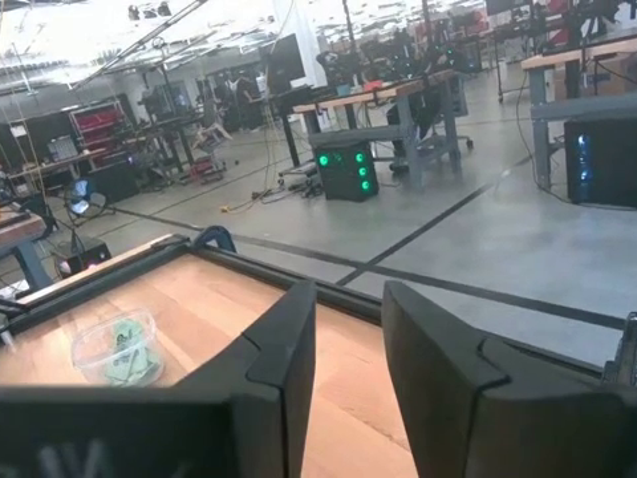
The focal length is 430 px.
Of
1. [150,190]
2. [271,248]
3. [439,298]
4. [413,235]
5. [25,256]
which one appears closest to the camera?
[25,256]

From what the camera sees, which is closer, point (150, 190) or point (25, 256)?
point (25, 256)

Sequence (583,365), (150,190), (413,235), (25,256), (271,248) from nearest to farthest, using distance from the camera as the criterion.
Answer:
(583,365) → (25,256) → (413,235) → (271,248) → (150,190)

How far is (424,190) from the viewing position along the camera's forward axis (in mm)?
3366

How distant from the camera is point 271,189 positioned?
4274mm

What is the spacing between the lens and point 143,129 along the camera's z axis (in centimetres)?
452.8

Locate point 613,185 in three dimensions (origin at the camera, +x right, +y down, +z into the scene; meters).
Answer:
(1.664, -0.304, 2.441)

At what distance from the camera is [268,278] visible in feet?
1.968

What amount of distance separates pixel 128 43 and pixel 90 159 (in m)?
1.261

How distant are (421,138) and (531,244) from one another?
1.675 meters

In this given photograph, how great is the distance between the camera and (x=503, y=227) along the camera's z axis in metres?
2.546

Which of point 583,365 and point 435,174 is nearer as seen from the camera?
point 583,365

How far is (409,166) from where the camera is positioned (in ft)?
11.007

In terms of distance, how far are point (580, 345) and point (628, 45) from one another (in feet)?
3.834

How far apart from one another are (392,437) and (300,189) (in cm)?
393.7

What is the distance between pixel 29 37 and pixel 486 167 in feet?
13.963

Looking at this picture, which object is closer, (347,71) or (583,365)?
(583,365)

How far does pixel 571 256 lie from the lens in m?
2.086

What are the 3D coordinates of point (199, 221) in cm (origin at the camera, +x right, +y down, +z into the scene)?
(-101.2, -15.4, 361.7)

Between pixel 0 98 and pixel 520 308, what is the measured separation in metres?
4.545

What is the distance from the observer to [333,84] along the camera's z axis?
341.6 cm

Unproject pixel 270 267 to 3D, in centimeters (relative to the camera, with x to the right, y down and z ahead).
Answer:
(-7.0, 4.1, 61.4)

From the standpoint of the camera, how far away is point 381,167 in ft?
13.315
